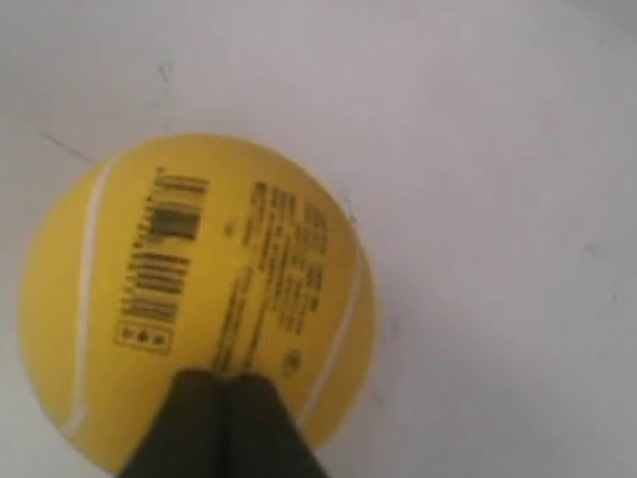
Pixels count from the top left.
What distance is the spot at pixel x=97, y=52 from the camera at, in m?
Around 0.160 m.

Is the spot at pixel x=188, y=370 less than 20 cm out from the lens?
Yes.

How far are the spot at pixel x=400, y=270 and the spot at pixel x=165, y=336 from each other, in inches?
Around 2.7 in.

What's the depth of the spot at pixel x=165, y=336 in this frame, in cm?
Around 12.4 cm.

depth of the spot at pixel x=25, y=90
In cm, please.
Around 15.6 cm.

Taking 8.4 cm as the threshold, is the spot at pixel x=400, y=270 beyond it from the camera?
Yes.

